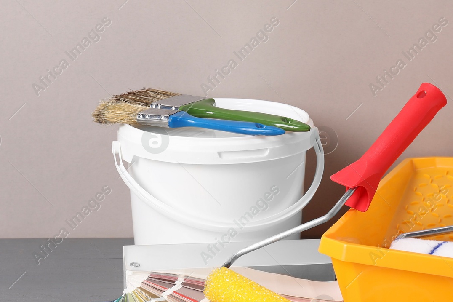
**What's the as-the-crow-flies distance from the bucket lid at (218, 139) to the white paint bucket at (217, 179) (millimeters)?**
48 mm

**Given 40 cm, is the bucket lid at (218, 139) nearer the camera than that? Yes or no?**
no

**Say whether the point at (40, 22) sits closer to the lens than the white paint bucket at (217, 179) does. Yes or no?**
no

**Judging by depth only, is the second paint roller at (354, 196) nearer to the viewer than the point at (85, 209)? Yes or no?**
yes

